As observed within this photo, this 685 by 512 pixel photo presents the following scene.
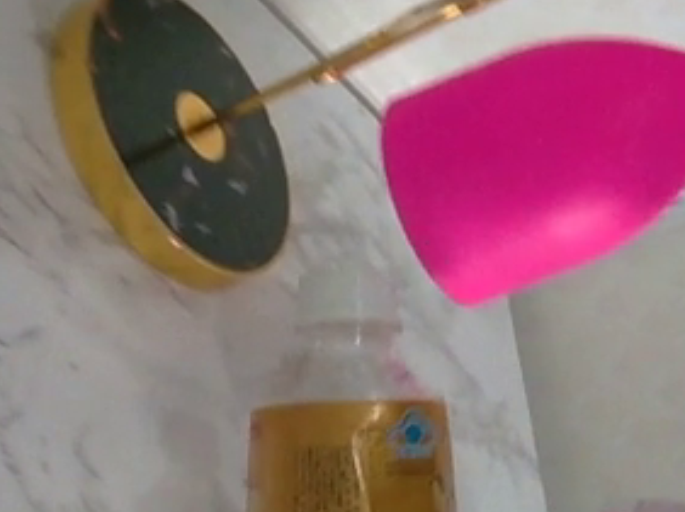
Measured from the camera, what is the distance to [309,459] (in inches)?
9.91

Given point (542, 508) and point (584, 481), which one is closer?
point (542, 508)

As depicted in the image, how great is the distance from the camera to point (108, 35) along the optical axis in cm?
42.6

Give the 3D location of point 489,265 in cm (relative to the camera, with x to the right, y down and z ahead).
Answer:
(4.9, 0.3, 31.7)

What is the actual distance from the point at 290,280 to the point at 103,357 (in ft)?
0.560

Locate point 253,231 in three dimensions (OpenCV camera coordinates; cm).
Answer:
(-4.4, -1.2, 47.7)

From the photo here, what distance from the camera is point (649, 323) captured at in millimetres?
854

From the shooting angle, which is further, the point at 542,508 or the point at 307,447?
the point at 542,508

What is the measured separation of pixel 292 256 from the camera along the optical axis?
54.5 cm

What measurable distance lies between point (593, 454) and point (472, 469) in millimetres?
211

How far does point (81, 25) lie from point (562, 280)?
61.3 cm

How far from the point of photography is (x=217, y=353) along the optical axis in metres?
0.449

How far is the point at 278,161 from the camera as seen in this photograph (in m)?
0.523

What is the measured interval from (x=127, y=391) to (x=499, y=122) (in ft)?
0.614

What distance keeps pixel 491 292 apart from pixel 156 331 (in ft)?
0.519

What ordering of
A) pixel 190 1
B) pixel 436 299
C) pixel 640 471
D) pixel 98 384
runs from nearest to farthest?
pixel 98 384, pixel 190 1, pixel 436 299, pixel 640 471

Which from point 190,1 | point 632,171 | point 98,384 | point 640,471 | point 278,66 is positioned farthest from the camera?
point 640,471

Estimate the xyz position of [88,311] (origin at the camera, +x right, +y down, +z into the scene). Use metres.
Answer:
(-0.101, 0.023, 0.382)

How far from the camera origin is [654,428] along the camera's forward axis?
2.662ft

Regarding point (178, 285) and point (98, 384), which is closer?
point (98, 384)

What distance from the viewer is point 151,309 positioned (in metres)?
0.416

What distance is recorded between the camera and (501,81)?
0.310m

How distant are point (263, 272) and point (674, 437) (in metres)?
0.457
